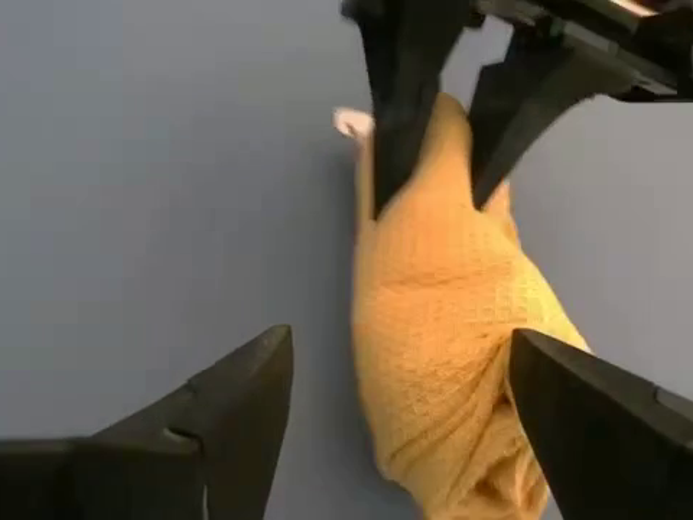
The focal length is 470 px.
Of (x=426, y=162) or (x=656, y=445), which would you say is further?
(x=426, y=162)

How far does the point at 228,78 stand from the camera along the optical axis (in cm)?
22.4

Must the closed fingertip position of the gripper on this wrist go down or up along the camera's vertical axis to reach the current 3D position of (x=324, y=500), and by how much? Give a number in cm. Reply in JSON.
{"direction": "down", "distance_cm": 5.1}

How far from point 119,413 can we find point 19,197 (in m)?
0.082

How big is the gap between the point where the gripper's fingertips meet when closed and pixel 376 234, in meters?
0.045

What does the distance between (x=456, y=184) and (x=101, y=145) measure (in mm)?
133

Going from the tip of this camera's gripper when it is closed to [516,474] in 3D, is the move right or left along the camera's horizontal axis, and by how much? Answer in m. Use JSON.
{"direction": "right", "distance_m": 0.028}

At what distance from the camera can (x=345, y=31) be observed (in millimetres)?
284

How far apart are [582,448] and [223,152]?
0.170m

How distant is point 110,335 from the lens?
14.1cm

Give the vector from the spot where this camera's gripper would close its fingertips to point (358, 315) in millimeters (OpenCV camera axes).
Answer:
(-9, -3, 23)

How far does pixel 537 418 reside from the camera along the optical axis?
8.6 centimetres

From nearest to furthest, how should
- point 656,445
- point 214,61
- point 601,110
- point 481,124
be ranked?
1. point 656,445
2. point 481,124
3. point 214,61
4. point 601,110

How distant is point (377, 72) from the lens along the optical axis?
0.160 meters

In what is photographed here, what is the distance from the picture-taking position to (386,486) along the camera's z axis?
0.143m

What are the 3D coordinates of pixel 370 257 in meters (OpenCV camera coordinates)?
(0.007, -0.001, 0.141)

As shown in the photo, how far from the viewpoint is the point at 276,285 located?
17.0 cm

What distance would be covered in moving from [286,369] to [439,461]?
0.047 meters

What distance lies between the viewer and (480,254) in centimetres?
13.2

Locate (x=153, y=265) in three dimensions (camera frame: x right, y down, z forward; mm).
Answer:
(-65, 2, 158)

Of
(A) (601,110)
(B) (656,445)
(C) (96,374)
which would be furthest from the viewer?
(A) (601,110)

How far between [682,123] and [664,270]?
209mm

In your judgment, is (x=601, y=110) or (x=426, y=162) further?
(x=601, y=110)

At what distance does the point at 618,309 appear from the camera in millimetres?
229

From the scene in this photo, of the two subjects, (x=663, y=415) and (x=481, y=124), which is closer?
(x=663, y=415)

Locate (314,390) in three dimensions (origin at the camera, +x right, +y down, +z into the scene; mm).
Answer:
(-11, 43, 153)

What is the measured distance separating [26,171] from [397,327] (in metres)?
0.138
